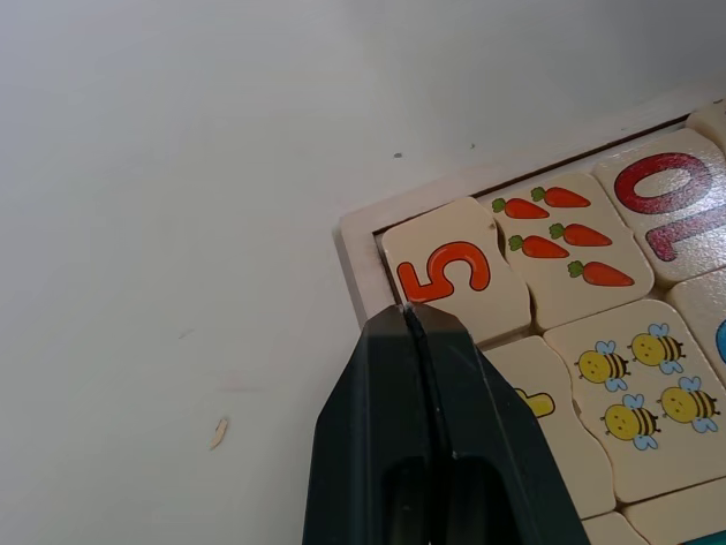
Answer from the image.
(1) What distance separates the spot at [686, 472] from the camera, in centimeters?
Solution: Looks like 8.6 centimeters.
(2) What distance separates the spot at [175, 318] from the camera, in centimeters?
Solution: Looks like 12.8 centimeters.
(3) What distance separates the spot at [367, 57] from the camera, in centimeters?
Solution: Looks like 15.1 centimeters.
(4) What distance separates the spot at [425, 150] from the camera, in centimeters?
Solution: Looks like 13.2 centimeters.
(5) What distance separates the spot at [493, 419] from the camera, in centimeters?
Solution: Looks like 6.4 centimeters.
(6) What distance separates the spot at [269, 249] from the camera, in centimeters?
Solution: Looks like 13.0 centimeters.
